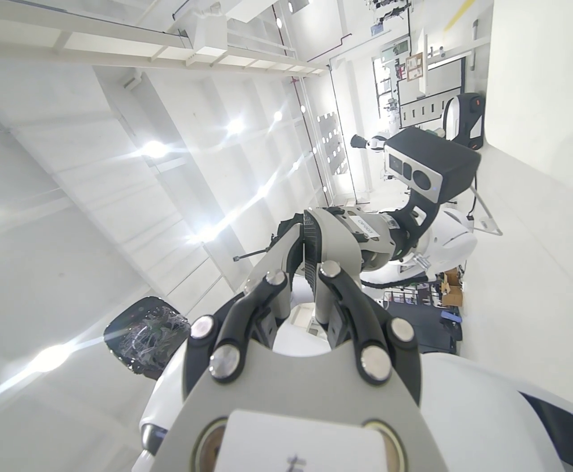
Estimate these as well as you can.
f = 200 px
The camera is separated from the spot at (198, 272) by five hundred fifty-seven centimetres.
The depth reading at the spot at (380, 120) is five hundred seventy-six centimetres.
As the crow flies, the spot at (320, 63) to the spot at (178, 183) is five hundred ninety-three centimetres.
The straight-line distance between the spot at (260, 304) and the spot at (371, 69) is seven hundred fifty-eight centimetres.
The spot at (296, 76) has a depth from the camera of six hundred fifty-seven centimetres.
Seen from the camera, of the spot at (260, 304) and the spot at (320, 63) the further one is the spot at (320, 63).
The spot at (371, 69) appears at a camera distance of five hundred twenty-seven centimetres.
